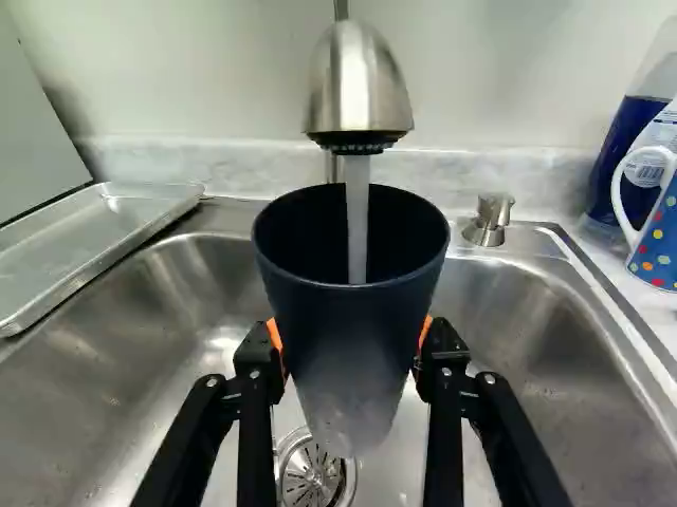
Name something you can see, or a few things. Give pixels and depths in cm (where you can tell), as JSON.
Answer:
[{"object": "running tap", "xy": [359, 86], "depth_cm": 10.0}, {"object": "sink", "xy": [101, 401], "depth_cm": 30.1}, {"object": "cup", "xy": [344, 350]}]

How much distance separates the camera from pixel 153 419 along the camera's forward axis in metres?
0.351

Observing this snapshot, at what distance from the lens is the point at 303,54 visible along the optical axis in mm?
347

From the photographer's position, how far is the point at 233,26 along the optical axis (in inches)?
13.35

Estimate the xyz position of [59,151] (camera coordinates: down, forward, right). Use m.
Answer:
(-0.190, 0.404, -0.480)

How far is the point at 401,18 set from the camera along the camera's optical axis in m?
0.308

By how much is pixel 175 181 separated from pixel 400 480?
1.953 ft

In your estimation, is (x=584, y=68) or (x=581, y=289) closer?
(x=581, y=289)

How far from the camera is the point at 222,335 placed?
17.43 inches

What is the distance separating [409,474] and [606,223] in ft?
1.331

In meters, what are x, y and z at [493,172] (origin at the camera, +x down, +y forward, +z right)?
(-0.138, 0.373, 0.213)

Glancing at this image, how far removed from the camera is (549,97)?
1.083 ft

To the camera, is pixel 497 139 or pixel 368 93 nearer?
pixel 368 93

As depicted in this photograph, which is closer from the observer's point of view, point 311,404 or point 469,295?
point 311,404

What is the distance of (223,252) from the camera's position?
0.380m

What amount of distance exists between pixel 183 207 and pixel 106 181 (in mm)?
242

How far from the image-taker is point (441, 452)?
9.1cm

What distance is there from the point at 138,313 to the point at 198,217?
0.164 metres
